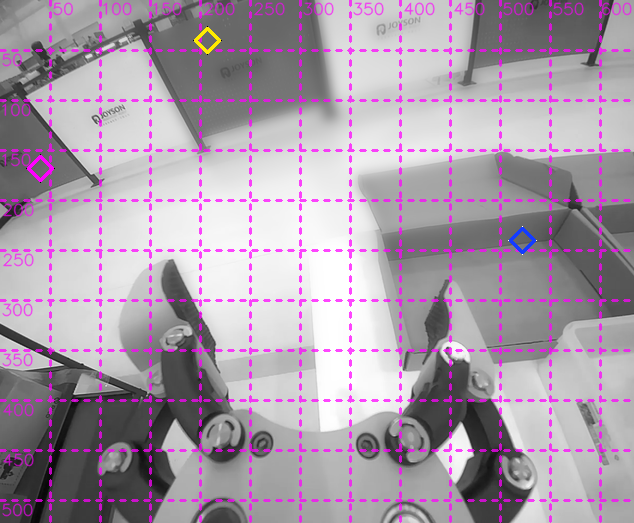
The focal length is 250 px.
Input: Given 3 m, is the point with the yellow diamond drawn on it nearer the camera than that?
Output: yes
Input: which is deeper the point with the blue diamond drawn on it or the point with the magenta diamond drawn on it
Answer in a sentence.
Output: I'd go with the point with the magenta diamond drawn on it.
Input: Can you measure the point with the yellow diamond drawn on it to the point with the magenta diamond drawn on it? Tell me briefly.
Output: Somewhere around 2.43 m.
